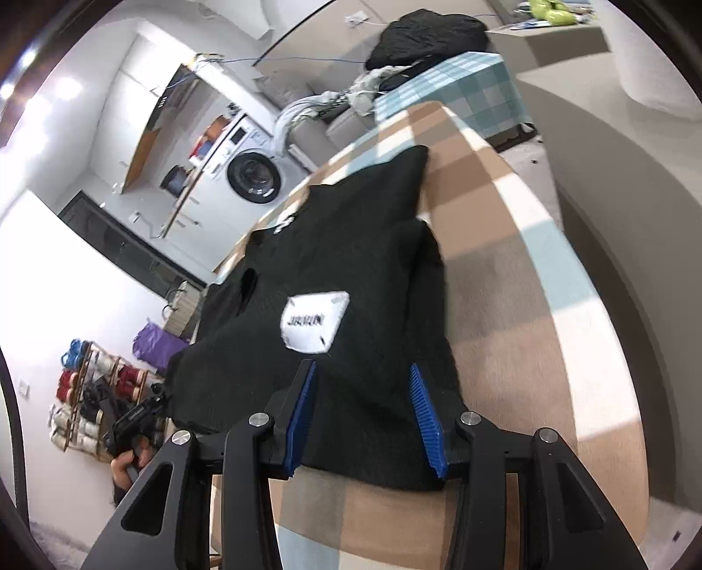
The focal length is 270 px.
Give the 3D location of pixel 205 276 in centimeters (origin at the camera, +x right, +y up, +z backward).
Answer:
(-197.2, 34.1, -295.6)

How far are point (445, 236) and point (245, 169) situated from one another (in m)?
2.229

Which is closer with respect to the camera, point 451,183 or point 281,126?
point 451,183

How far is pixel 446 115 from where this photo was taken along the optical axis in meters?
0.327

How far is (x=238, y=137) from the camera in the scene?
1629mm

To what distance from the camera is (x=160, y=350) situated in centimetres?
142.1

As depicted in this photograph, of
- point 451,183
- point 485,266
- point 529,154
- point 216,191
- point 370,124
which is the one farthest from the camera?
point 216,191

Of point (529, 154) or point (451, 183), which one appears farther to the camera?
point (529, 154)

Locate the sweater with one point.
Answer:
(342,263)

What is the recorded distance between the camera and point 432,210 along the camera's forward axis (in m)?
0.234

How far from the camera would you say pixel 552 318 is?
122mm

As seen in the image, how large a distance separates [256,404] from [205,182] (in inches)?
98.98

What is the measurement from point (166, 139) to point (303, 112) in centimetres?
201.0

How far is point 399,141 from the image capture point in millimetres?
376

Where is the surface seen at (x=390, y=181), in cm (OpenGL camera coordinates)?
(3.1, 13.5, -27.6)

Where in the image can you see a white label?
(314, 322)

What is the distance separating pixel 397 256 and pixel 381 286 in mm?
27

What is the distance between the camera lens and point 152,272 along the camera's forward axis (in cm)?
270.0

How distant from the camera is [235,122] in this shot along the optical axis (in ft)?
5.085
